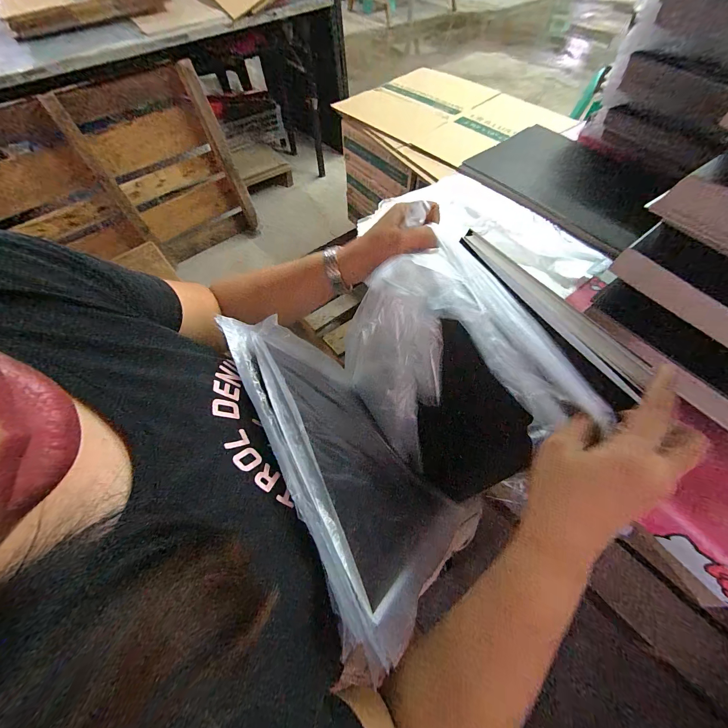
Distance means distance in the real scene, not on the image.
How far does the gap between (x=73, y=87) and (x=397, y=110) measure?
1.195 meters

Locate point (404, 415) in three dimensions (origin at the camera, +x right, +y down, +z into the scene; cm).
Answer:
(6.1, 7.8, 46.0)

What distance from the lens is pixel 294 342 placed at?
36.4 cm

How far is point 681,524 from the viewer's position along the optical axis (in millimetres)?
322

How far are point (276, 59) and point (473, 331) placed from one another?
185.0 cm

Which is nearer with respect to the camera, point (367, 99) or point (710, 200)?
point (710, 200)

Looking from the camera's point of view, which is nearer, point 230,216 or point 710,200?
point 710,200

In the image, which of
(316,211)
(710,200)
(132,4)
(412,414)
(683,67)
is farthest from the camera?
(316,211)

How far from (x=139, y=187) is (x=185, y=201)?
18.0 centimetres

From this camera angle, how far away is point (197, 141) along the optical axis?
1.364 meters

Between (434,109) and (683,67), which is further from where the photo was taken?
(434,109)

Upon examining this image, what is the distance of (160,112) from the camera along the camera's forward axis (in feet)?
4.177

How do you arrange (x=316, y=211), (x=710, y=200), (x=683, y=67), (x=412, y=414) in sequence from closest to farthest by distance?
(x=710, y=200), (x=412, y=414), (x=683, y=67), (x=316, y=211)

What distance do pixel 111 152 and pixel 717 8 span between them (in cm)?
178.0

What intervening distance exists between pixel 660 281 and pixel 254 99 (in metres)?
2.158

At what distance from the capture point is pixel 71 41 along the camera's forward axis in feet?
3.569

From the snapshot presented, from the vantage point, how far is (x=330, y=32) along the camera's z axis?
1358 millimetres

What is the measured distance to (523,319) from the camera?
0.936 feet

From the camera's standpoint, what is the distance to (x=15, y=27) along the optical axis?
1.042 meters

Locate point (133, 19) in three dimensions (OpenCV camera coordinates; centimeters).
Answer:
(-81.8, -122.4, 108.7)

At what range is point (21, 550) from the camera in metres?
0.124

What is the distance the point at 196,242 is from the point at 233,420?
1.620 meters

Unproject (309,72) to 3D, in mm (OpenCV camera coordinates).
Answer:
(-267, -1419, 1487)
